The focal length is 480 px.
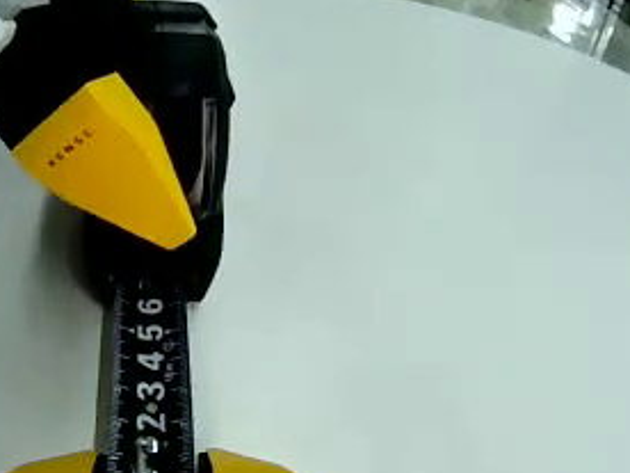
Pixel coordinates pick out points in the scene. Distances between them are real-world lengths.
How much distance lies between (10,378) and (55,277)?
4.0 cm

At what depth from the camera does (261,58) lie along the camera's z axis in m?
0.283

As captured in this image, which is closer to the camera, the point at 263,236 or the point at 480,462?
the point at 480,462

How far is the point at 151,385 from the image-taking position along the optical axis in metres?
0.116

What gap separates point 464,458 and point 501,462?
0.054 ft

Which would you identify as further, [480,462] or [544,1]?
[544,1]

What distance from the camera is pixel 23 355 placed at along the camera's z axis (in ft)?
0.404

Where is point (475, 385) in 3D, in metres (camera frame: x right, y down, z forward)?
(0.063, 0.053, 0.167)

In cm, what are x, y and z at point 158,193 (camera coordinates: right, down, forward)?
(-3.6, -1.0, 10.7)

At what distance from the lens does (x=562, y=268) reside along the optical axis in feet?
0.751

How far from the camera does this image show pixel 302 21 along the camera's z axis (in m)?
0.343

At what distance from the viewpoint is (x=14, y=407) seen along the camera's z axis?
4.41 inches

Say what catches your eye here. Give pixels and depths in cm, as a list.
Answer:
- blade (147, 371): 12.0 cm

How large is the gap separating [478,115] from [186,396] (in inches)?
10.64

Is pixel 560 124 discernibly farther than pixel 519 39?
No

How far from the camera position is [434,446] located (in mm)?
147

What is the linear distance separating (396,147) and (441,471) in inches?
6.46

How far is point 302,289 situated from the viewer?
0.569 ft
